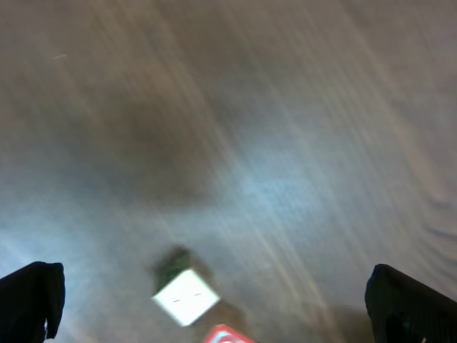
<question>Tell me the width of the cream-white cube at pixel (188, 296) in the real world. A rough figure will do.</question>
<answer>around 3 cm</answer>
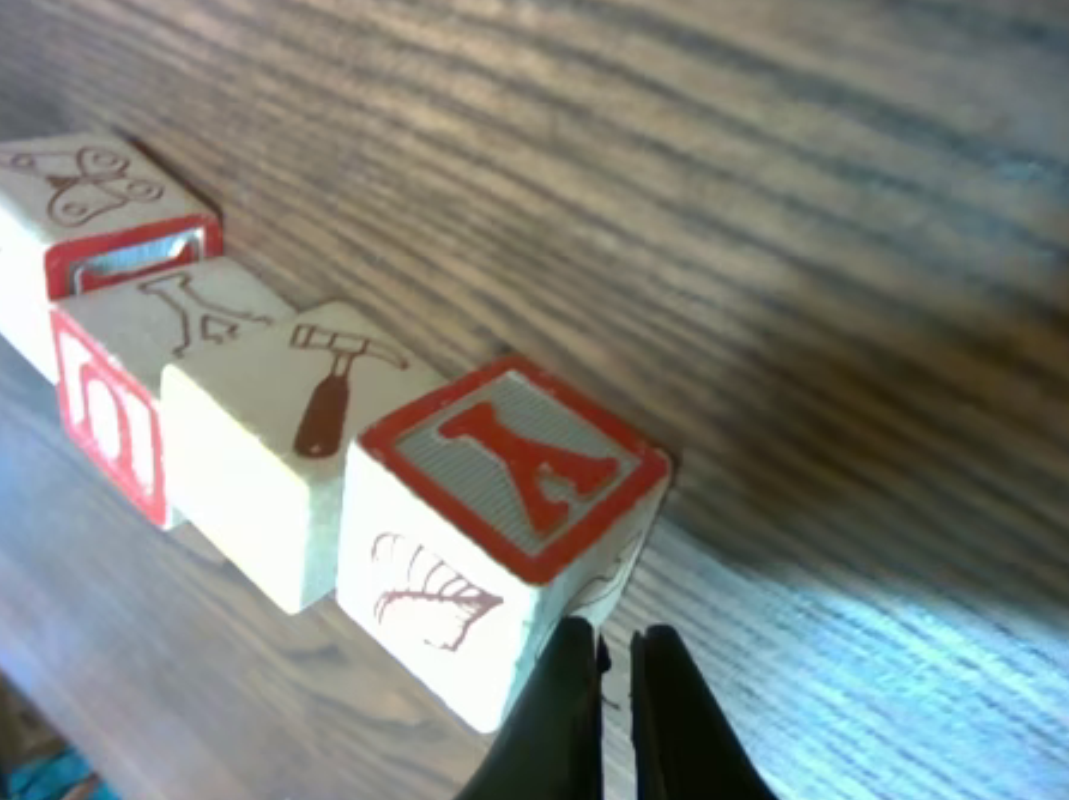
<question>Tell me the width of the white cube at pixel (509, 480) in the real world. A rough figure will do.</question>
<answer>around 4 cm</answer>
